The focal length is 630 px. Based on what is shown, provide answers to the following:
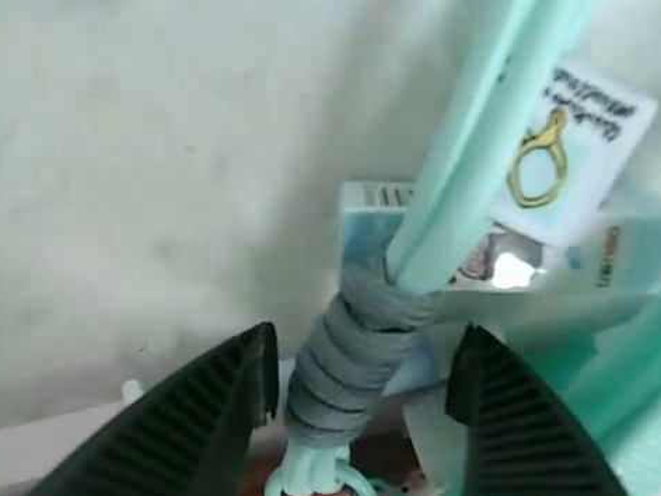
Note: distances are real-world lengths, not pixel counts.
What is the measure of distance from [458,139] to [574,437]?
5.1cm

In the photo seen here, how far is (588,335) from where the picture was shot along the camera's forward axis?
13.5 centimetres

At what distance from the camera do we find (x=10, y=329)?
0.448ft

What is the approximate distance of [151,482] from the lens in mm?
89

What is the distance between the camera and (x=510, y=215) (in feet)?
0.396

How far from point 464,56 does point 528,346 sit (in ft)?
0.205

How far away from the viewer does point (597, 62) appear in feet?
0.387

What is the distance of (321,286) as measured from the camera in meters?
0.134

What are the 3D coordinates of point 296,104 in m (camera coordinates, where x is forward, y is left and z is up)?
(0.120, 0.007, 0.027)

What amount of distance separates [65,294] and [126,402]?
0.028 metres

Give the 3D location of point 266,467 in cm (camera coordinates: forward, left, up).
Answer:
(14.9, 1.5, -5.2)

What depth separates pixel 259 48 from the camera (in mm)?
116

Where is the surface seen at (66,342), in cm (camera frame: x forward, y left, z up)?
(13.8, 5.8, -2.1)

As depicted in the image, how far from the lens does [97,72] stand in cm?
11.7

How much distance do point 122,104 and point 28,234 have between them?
35 mm

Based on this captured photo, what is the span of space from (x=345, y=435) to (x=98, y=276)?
6.1 cm

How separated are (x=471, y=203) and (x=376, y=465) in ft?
0.228

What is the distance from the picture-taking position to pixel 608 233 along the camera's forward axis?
0.123 meters
